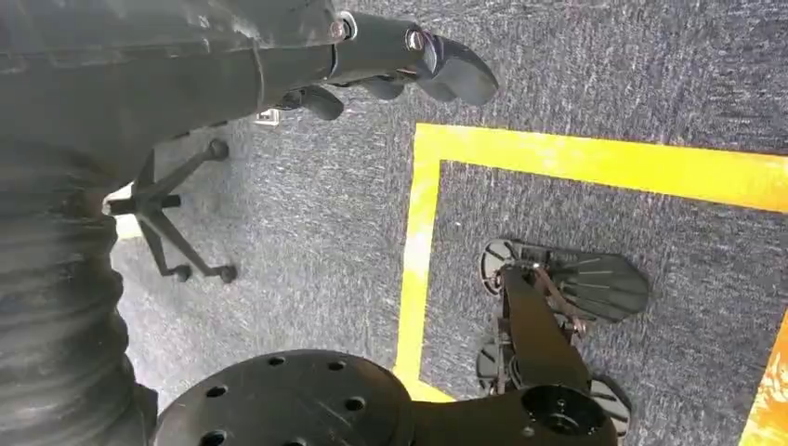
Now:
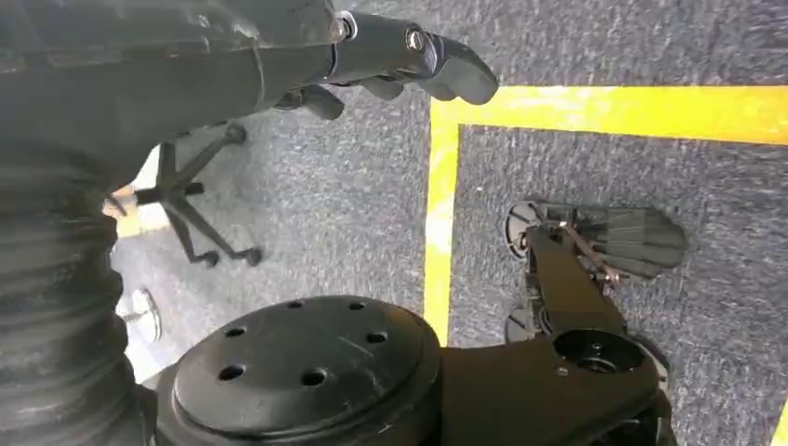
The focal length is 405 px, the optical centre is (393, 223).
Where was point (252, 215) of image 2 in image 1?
[229, 231]
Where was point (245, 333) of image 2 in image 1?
[226, 393]
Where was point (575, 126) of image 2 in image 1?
[551, 172]
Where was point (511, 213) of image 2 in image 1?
[487, 250]
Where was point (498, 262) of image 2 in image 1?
[473, 296]
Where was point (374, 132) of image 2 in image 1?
[358, 160]
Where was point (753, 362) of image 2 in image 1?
[708, 407]
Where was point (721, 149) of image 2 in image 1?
[683, 204]
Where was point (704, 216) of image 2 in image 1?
[667, 266]
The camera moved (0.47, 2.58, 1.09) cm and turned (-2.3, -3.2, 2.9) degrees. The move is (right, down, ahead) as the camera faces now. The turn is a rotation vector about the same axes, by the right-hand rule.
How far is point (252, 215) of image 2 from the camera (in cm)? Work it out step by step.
Match in image 1: (229, 231)
Lens distortion: small
Corrected for the turn = (229, 231) rotated by (2.3, 3.2, -2.9) degrees = (255, 222)
Disparity in y = 222 - 215 = 7 px, too small to triangulate
Depth by eye: about 125.3 cm
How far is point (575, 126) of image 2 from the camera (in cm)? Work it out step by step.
Match in image 1: (551, 172)
Lens distortion: small
Corrected for the turn = (551, 172) rotated by (2.3, 3.2, -2.9) degrees = (575, 145)
Disparity in y = 145 - 126 = 19 px
Pixels from centre = 145 - 223 = -78 px
Depth = (focal length * move down - pixels from centre * move ahead) / disparity = (405 * 2.58 - (-78) * 1.09) / 19 = (1044.9 - (-85.02)) / 19 = 1129.92 / 19 = 59.5 cm
